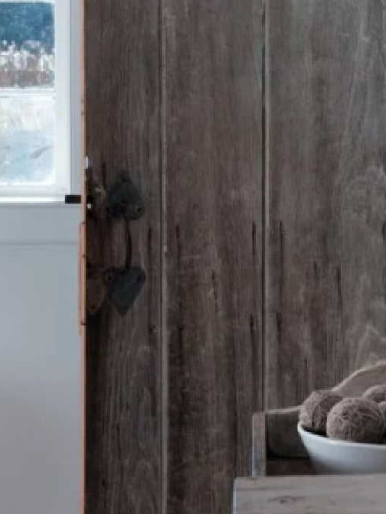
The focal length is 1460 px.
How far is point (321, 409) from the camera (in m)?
1.635
